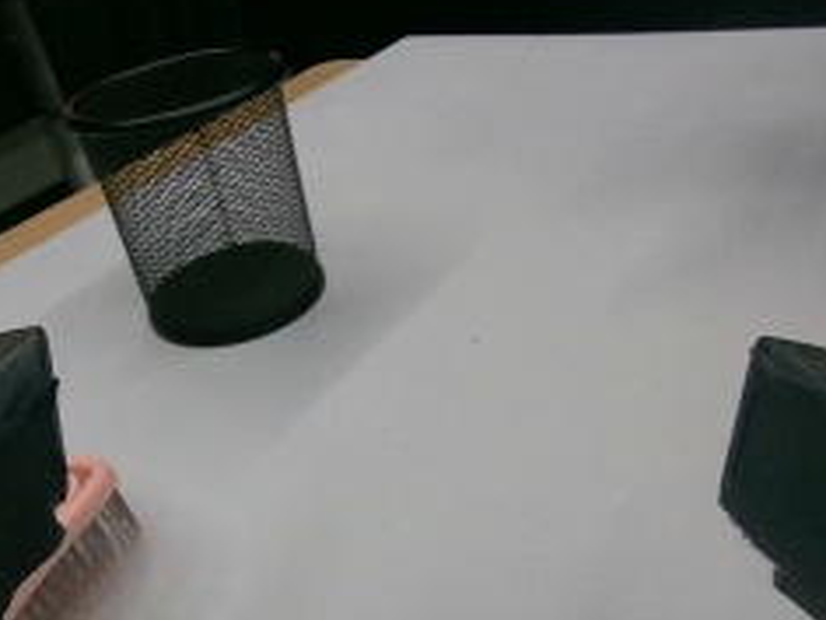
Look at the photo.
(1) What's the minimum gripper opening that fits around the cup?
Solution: 3.0 in
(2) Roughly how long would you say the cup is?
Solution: 5.1 in
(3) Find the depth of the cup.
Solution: 10.6 in
